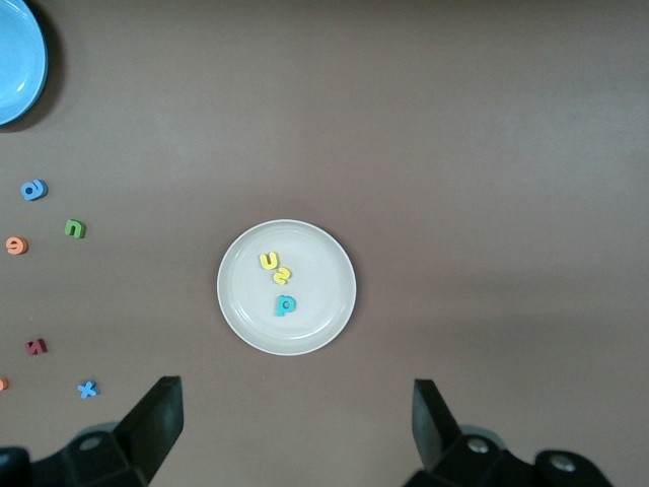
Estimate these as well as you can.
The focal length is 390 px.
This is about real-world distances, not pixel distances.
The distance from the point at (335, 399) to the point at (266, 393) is 10.8 centimetres.
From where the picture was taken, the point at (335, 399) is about 60.7 centimetres away.
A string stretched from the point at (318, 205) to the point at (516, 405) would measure 43.0 centimetres.
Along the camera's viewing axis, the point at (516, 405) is 59.8 centimetres out.
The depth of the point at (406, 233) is 56.8 centimetres.
